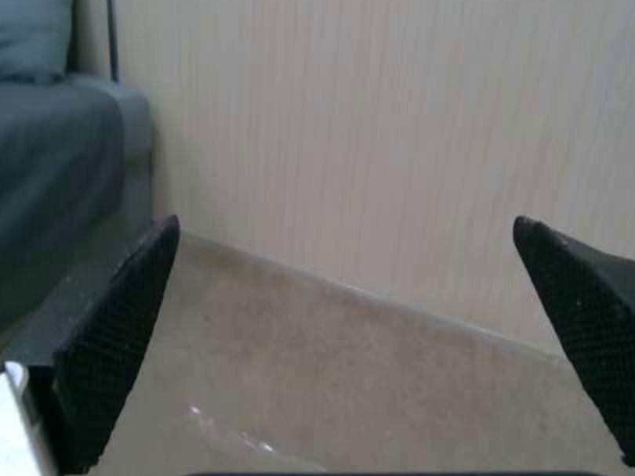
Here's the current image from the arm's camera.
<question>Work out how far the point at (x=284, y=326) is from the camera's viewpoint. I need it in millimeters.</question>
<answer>I'd estimate 807 mm.</answer>
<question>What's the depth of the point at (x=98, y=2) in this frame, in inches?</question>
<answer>Roughly 35.7 in from the viewpoint.</answer>
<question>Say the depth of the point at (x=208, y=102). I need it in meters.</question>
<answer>I'd estimate 0.906 m.</answer>
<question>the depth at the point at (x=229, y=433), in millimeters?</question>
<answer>Looks like 593 mm.</answer>
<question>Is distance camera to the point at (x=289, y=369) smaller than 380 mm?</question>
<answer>no</answer>
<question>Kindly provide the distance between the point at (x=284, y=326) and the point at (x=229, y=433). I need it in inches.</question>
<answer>Around 9.4 in.</answer>
